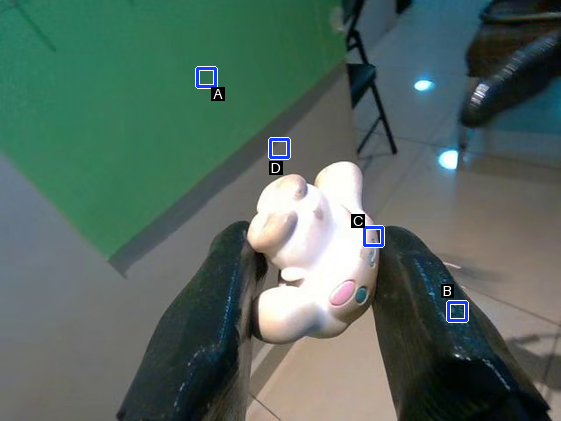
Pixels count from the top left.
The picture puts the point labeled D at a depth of 27.7 inches.
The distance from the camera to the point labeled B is 2.5 inches.
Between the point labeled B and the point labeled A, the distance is 19.8 inches.
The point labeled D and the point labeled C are 24.9 inches apart.
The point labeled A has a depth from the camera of 19.6 inches.
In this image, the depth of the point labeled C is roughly 3.3 inches.
